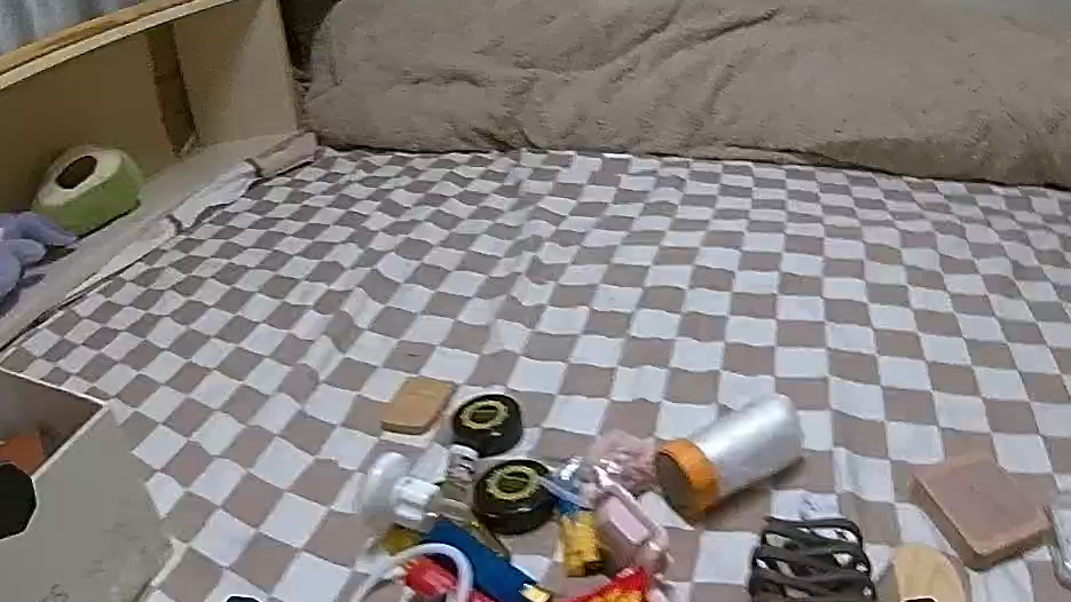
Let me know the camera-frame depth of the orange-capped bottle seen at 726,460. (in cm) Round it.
Around 39cm.
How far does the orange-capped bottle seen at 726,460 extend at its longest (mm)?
Around 94mm.
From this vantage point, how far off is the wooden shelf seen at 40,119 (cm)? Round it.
Around 76cm.
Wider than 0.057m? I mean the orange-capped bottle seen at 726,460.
No.
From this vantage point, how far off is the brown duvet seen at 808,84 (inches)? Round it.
Around 32in.
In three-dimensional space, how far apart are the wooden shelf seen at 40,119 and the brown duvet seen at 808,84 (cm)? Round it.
Around 109cm.
